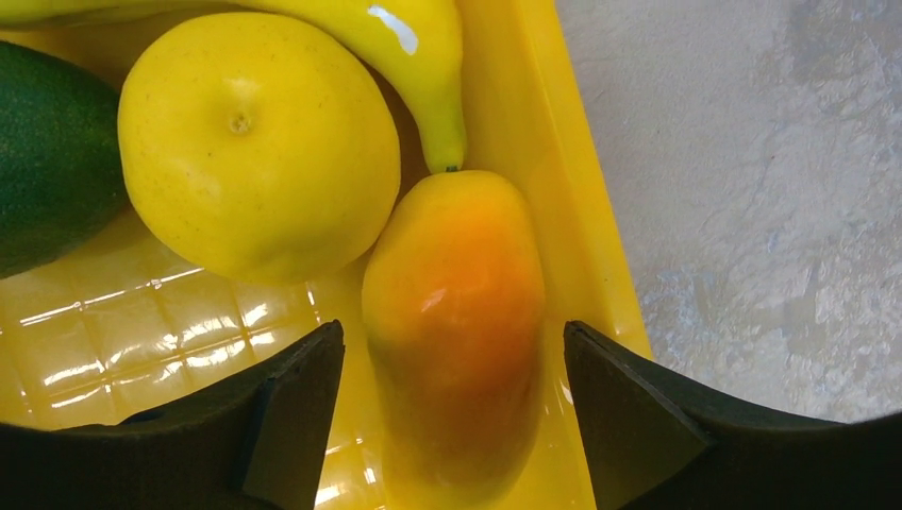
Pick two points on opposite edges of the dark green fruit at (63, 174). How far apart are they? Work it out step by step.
True size ≈ 5.5 cm
Edges: (63, 62), (63, 254)
Size in the image = 254 - 62 = 192 px
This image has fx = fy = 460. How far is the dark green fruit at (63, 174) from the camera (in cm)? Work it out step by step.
Depth = focal length × true size / size in the image = 460 × 5.5 / 192 = 13.2 cm
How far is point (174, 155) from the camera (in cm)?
10.4
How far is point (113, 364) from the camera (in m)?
0.17
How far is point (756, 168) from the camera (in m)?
0.21
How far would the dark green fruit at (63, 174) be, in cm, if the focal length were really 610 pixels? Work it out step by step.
Depth = focal length × true size / size in the image = 610 × 5.5 / 192 = 17.5 cm
